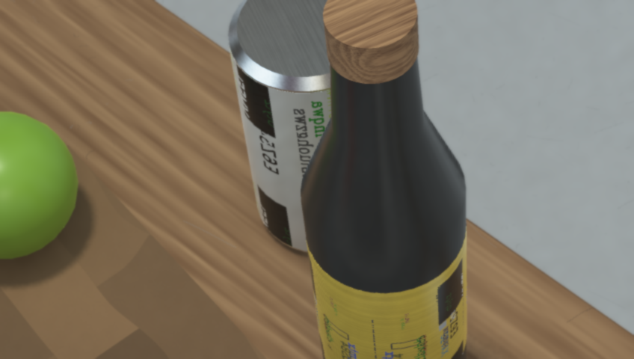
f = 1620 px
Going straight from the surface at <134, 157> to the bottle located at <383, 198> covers 253 millimeters.
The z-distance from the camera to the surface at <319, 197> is 571 millimeters.
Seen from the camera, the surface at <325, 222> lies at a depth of 573 millimeters.
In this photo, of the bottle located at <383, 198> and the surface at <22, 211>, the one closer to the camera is the bottle located at <383, 198>.
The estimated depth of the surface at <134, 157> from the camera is 783 millimeters.
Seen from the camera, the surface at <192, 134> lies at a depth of 789 millimeters.
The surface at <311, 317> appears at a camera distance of 721 millimeters.
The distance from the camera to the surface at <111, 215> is 762 millimeters.
